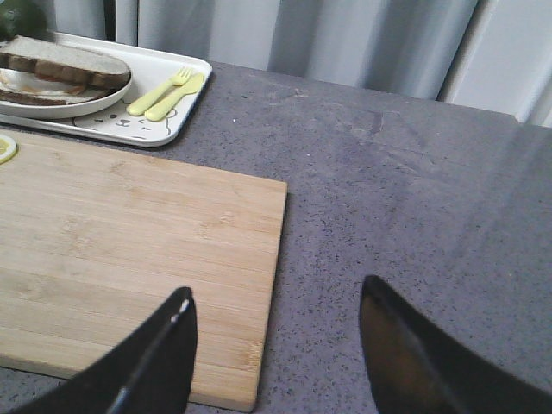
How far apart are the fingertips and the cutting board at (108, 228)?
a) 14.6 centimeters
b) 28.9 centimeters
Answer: b
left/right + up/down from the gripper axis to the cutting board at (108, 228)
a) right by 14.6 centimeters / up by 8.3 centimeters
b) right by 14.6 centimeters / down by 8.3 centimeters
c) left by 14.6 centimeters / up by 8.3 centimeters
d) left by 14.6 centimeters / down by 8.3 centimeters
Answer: d
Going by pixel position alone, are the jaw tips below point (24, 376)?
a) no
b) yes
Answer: a
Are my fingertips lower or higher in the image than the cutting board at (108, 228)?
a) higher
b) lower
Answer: b
